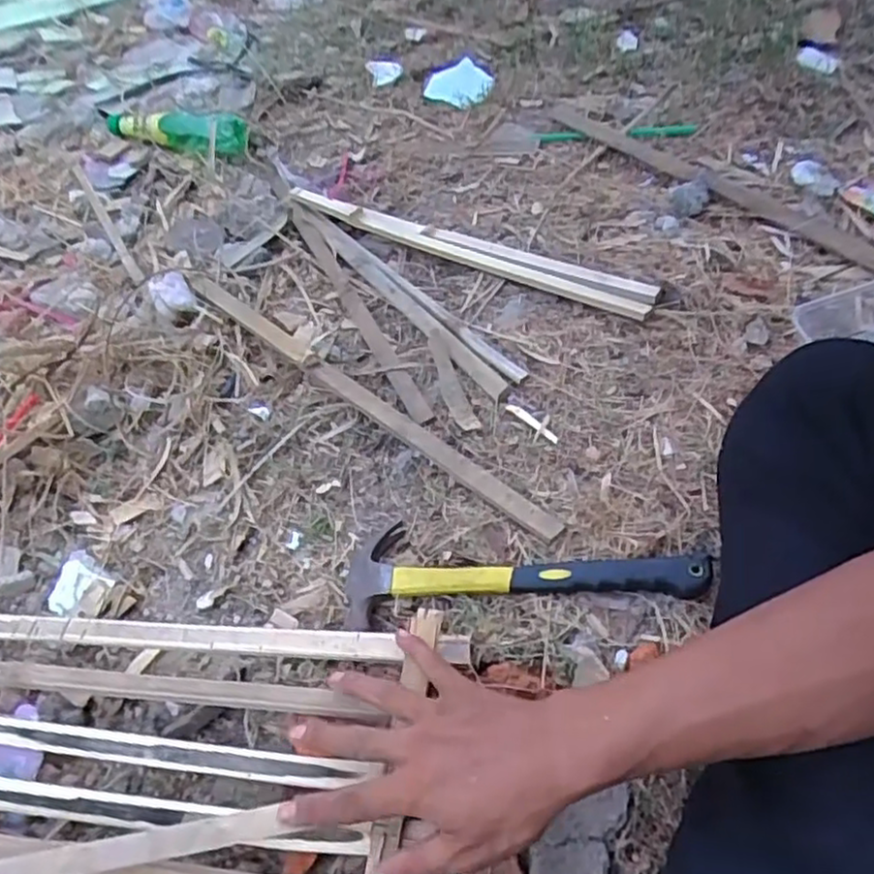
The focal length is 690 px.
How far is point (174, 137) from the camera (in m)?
1.006
